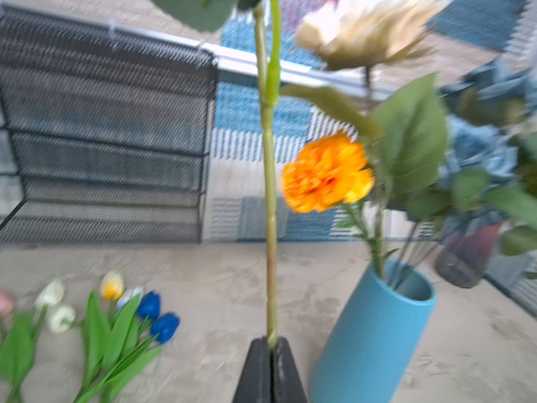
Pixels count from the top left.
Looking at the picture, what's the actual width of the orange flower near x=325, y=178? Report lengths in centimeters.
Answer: 7.2 centimeters
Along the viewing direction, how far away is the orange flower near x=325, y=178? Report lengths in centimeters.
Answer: 21.8 centimeters
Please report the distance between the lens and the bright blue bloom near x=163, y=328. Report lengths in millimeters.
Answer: 409 millimeters
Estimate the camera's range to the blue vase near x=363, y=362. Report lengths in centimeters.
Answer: 30.4 centimeters
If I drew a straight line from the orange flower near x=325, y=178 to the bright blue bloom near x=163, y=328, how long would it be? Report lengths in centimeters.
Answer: 34.2 centimeters
